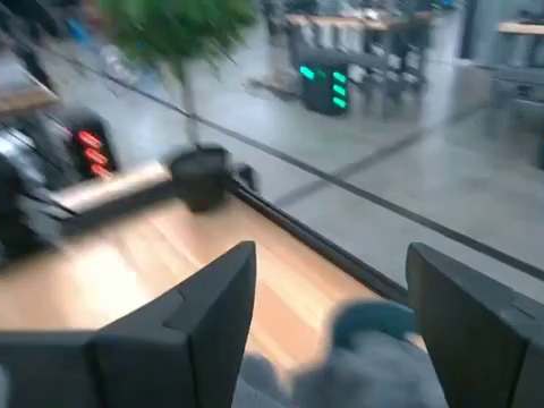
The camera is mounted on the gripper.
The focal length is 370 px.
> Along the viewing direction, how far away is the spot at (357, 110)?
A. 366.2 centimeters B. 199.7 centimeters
A
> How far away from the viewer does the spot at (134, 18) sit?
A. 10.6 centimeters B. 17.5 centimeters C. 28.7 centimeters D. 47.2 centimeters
D
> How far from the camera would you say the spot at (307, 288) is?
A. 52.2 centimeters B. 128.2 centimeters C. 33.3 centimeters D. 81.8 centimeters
A
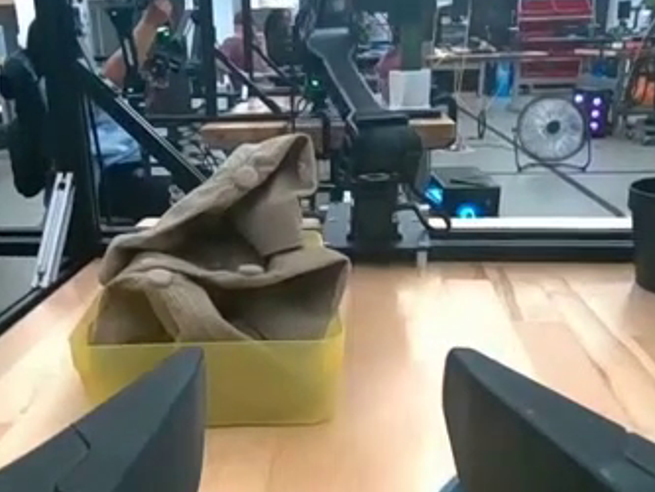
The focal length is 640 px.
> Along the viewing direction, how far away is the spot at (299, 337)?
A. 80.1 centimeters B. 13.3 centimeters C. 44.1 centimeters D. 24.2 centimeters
C
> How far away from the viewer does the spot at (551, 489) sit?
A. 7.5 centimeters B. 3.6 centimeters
A
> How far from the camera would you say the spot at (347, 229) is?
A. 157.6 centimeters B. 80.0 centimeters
B
